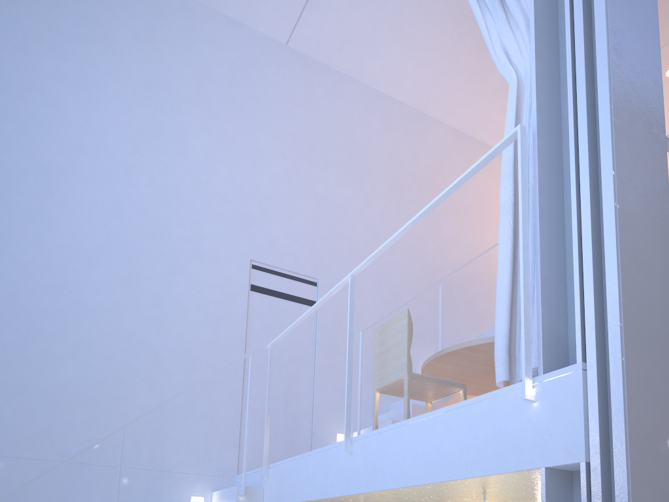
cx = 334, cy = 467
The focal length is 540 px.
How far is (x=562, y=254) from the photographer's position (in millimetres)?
1009

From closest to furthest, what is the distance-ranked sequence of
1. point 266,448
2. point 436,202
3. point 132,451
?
point 436,202 < point 266,448 < point 132,451

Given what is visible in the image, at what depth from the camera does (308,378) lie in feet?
8.92

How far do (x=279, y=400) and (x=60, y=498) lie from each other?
3.48 feet

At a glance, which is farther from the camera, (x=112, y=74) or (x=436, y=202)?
(x=112, y=74)

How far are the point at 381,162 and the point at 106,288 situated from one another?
1777mm

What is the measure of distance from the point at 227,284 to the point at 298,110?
1118 mm

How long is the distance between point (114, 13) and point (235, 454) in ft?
6.86

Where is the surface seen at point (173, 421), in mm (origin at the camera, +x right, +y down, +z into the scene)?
(-711, -200, 2372)

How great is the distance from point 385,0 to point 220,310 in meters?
1.73

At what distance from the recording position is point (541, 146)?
1.02 metres

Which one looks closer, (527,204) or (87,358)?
(527,204)

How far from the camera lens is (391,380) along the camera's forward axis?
1665 millimetres

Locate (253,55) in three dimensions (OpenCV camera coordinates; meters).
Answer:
(-0.42, -2.13, 2.78)

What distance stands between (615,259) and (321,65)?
2.90 m

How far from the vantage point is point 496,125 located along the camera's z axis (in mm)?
3373

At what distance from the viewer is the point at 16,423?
2.09 metres

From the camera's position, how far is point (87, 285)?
89.3 inches

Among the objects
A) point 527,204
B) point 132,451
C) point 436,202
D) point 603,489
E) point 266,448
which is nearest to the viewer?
point 603,489

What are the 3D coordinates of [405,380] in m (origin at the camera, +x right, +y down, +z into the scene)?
(0.21, -0.26, 1.60)

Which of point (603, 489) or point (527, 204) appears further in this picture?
point (527, 204)

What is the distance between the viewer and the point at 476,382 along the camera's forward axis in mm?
2037

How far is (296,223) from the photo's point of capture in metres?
2.78
